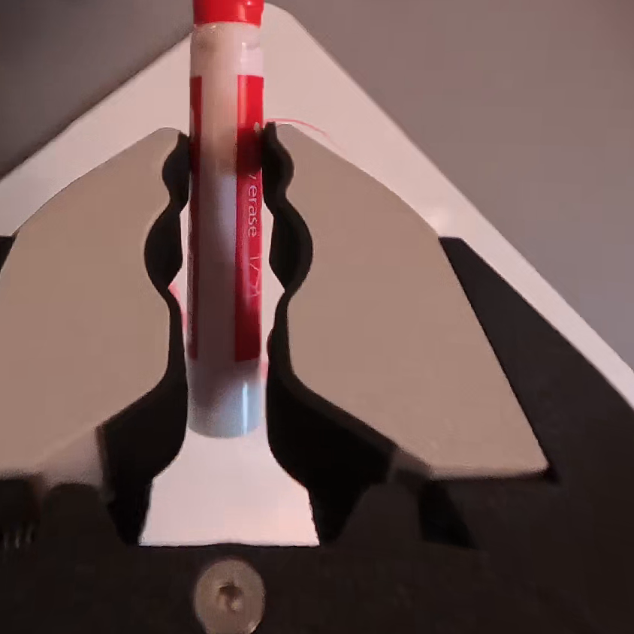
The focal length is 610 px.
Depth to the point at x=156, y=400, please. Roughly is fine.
Around 0.07 m
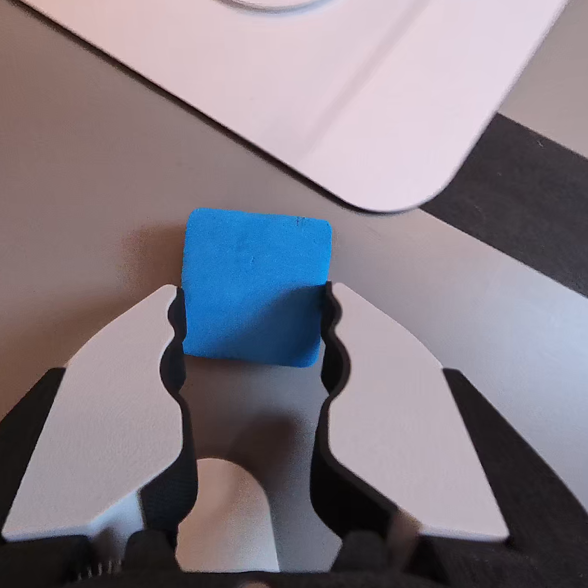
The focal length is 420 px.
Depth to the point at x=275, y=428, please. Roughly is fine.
Around 0.16 m
